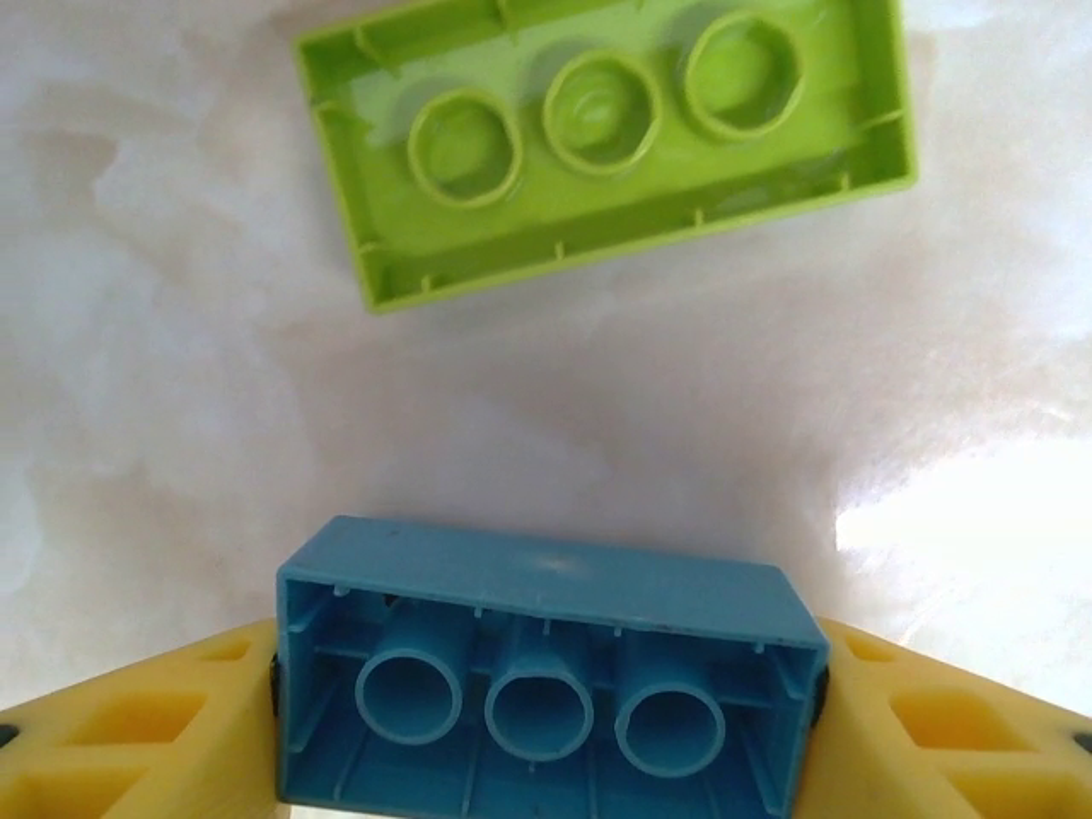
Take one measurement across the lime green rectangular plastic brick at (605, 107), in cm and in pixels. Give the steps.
True size ≈ 6.3 cm
Endpoints: (331, 174), (901, 37)
Size in pixels = √((901 − 331)² + (174 − 37)²) = 586 px
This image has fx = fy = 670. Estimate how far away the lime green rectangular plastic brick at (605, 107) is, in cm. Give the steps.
Depth = focal length × true size ÷ size in pixels = 670 × 6.3 ÷ 586 = 7.2 cm
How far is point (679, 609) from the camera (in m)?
0.08
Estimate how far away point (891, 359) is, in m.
0.09
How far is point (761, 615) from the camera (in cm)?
7.8
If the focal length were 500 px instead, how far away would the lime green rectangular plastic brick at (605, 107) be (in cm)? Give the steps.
Depth = focal length × true size ÷ size in pixels = 500 × 6.3 ÷ 586 = 5.4 cm
